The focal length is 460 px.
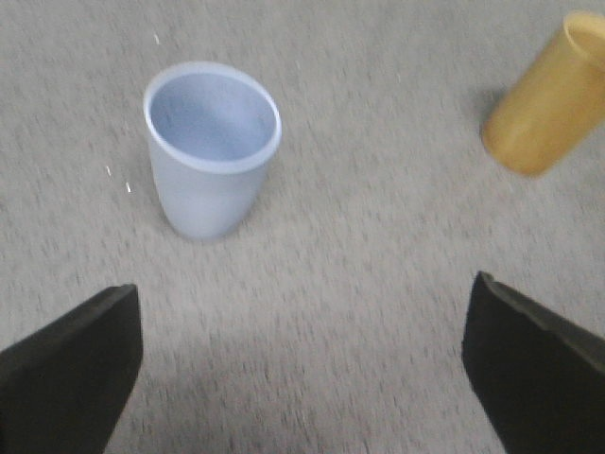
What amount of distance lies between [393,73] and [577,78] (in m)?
0.188

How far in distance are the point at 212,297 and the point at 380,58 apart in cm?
34.0

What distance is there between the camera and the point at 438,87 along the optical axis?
52.0 centimetres

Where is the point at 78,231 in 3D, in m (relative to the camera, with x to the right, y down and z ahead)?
(-0.156, 0.018, 0.325)

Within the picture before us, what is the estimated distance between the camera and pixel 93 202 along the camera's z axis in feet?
1.112

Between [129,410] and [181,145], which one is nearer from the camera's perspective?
[129,410]

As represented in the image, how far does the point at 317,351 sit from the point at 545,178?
31.6 cm

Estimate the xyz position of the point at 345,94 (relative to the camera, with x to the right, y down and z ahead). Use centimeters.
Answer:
(4.3, -11.5, 47.6)

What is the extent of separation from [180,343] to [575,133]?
14.49 inches

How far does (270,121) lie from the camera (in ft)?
0.957

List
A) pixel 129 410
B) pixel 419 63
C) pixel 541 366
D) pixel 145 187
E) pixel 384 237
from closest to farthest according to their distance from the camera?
pixel 541 366 < pixel 129 410 < pixel 145 187 < pixel 384 237 < pixel 419 63

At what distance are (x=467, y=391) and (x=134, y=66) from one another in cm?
38.3

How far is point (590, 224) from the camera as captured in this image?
46.1 centimetres

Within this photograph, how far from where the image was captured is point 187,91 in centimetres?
29.5

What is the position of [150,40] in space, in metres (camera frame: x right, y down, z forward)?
(-0.145, -0.158, 0.445)

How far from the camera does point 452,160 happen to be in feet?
1.512

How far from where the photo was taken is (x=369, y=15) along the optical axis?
0.563m

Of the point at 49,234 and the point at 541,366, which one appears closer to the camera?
the point at 541,366

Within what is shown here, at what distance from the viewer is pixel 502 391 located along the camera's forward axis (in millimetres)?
85

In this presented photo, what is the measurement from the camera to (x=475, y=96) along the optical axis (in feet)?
1.732

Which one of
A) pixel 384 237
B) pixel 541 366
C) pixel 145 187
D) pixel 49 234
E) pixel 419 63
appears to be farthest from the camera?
pixel 419 63

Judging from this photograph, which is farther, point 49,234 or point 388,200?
point 388,200

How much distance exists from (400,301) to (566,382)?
0.968 ft
